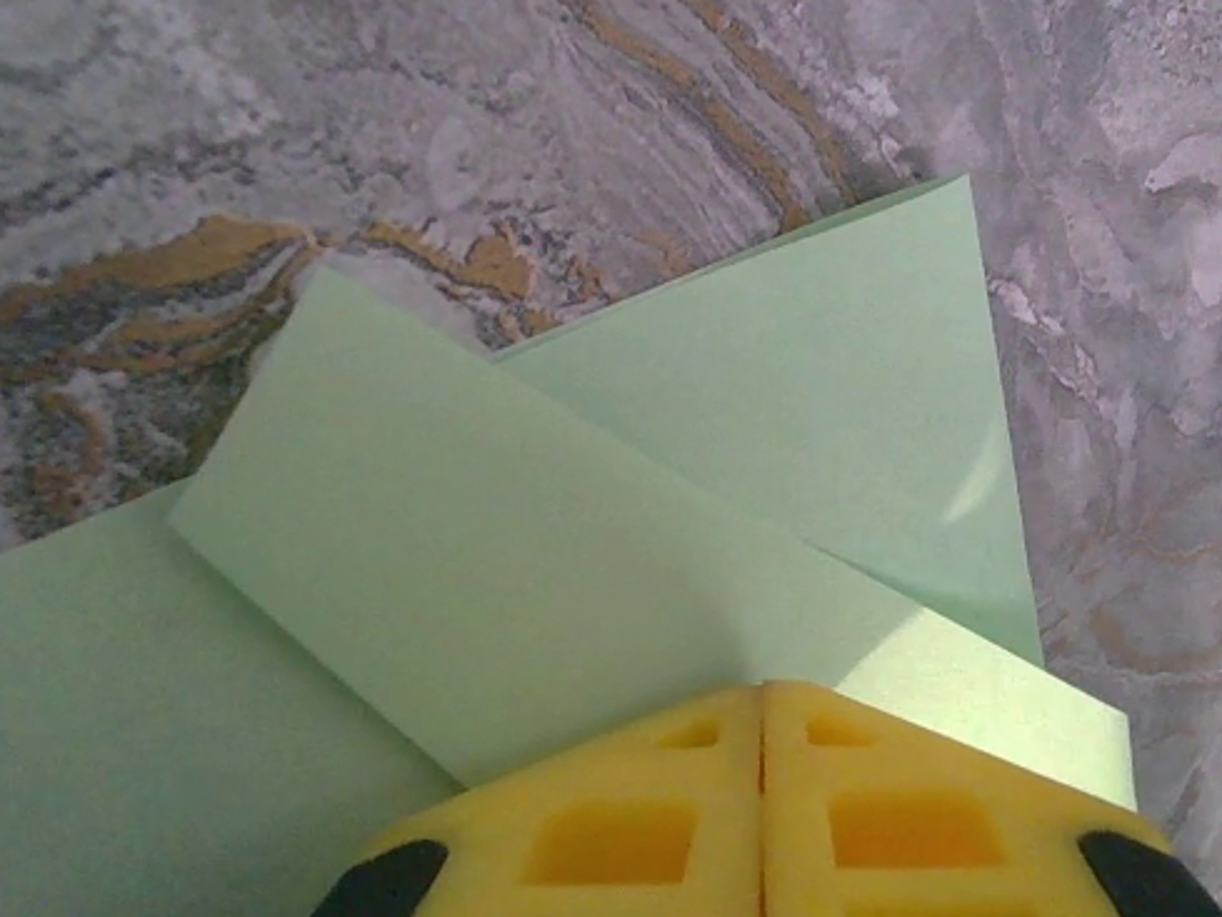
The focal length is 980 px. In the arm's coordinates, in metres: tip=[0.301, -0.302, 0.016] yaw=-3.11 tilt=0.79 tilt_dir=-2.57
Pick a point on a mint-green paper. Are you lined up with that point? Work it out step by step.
Mint-green paper: at (508, 578)
Spot straight below the gripper: (734, 728)
Offset right in the picture: about -0.025 m
Offset up in the picture: about 0.021 m
Picture right, in the arm's axes = (cos(yaw), sin(yaw)) = (cos(-3.11), sin(-3.11)) = (-1.000, -0.032)
Picture up, in the arm's axes = (-sin(yaw), cos(yaw)) = (0.032, -1.000)
Move = offset right * picture right + offset up * picture up = -0.025 * (-1.000, -0.032) + 0.021 * (0.032, -1.000) = (0.026, -0.020) m
Target = tip + move = (0.301, -0.302) + (0.026, -0.020) = (0.327, -0.322) m
Distance to move = sqrt(0.026^2 + (-0.020)^2) = 0.033 m
Lined up (within 0.02 m)? 0.033 >= 0.02, so no
